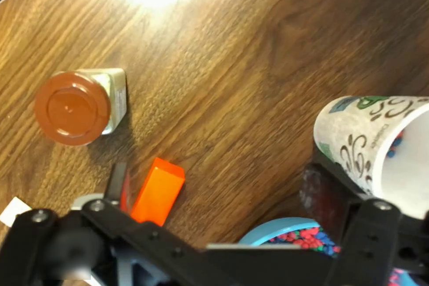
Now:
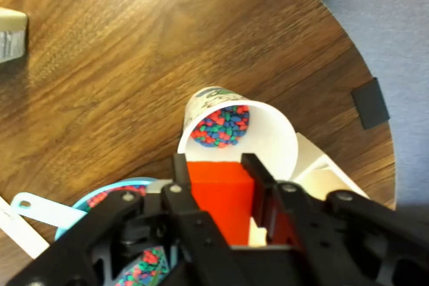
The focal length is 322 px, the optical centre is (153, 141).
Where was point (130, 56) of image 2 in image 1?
[240, 86]
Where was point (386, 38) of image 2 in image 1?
out of view
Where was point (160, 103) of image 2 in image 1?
[282, 130]
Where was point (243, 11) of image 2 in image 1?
[361, 5]
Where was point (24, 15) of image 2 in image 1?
[122, 70]
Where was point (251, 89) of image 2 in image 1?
[388, 89]
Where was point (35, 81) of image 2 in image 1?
[141, 138]
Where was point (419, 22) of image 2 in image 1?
out of view
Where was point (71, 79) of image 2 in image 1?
[179, 126]
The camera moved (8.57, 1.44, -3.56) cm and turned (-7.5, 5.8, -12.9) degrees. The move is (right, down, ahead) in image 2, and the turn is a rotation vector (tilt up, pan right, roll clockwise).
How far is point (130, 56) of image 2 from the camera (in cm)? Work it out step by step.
Same point in image 1: (240, 86)
Lens distortion: small
Corrected for the turn = (240, 86) rotated by (7.5, -5.8, 12.9) degrees = (223, 61)
Shift in x = 223 - 130 = 93 px
Pixels from centre = 223 - 153 = 70 px
Depth = (focal length * move right - pixels from centre * move ahead) / shift = (322 * 8.57 - 70 * (-3.56)) / 93 = (2759.54 - (-249.2)) / 93 = 3008.74 / 93 = 32.4 cm
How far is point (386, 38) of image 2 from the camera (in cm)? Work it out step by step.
Same point in image 1: out of view, so can't triangulate
Depth by eye ~ 94.8 cm
